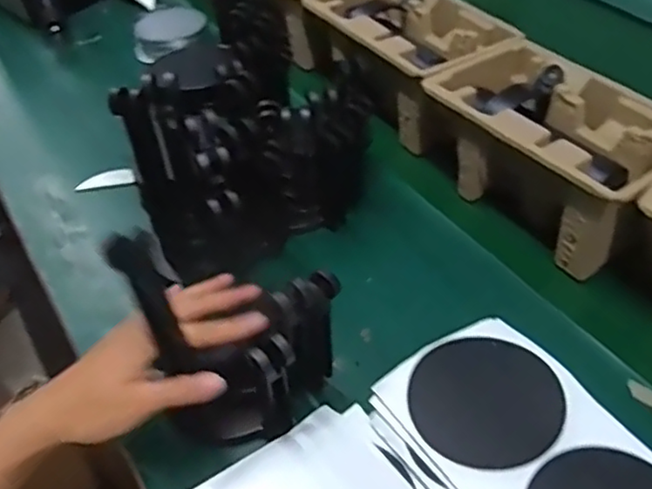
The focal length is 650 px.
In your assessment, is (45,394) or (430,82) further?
(430,82)

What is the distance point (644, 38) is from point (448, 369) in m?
0.92

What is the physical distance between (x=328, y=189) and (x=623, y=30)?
776 mm

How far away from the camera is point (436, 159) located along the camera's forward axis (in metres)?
0.72

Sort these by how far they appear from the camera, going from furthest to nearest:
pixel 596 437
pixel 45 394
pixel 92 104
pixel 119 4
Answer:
pixel 119 4
pixel 92 104
pixel 45 394
pixel 596 437

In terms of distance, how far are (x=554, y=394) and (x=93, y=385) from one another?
28.8 cm

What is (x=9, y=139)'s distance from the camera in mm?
813

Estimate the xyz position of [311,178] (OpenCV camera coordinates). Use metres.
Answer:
(-0.013, -0.062, 0.604)

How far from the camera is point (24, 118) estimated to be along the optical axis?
0.83 meters

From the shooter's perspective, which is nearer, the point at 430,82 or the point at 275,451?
the point at 275,451

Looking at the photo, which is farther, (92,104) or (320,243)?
(92,104)

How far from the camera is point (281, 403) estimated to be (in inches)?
18.43

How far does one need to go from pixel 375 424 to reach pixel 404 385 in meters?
0.03

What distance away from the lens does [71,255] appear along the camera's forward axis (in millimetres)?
613

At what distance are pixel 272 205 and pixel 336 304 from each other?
0.11 m

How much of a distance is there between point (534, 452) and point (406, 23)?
54.3cm

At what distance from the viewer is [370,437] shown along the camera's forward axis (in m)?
0.40

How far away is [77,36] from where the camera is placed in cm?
92.4

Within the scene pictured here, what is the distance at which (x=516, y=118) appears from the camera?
0.56m

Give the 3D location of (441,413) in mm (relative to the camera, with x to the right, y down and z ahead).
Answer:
(72, 105, 397)

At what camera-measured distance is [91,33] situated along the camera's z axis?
937 mm

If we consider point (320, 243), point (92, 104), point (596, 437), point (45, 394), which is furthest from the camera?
point (92, 104)

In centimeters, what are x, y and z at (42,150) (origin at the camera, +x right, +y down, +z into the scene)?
(-34.4, -11.4, 79.7)
